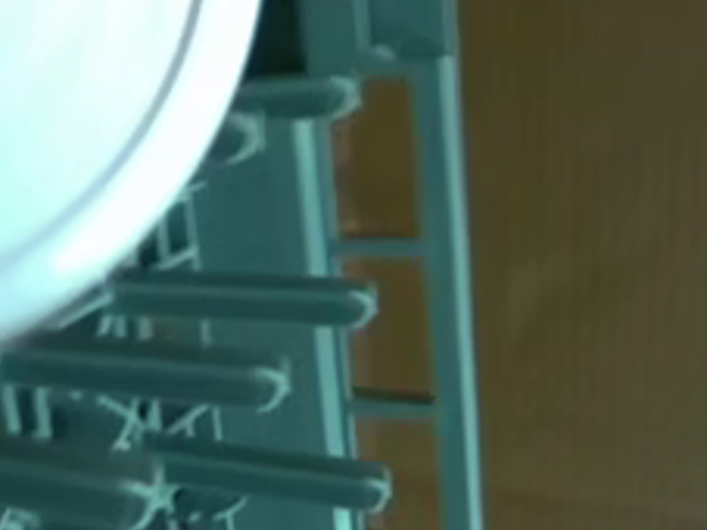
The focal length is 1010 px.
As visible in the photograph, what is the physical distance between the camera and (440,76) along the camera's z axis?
0.959ft

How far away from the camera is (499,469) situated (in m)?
0.526

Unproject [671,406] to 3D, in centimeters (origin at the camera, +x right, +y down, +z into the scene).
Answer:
(13.4, 6.3, 49.0)

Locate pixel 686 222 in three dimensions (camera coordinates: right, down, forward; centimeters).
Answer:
(13.2, -1.7, 46.5)

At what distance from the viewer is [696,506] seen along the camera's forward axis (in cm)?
49.9

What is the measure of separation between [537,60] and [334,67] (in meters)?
0.187

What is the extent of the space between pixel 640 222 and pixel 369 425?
190mm

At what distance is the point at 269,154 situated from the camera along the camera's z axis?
12.20 inches

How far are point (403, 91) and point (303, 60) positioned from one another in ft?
0.100

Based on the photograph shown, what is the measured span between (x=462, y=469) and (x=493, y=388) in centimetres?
19.3

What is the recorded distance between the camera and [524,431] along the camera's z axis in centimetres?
51.6

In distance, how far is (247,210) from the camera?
0.318 metres

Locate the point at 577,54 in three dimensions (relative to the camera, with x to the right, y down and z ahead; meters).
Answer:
(0.089, -0.087, 0.460)

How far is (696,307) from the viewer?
474 millimetres

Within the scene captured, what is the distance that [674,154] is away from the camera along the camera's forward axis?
1.506 feet

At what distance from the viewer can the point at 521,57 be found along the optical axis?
46.8 cm
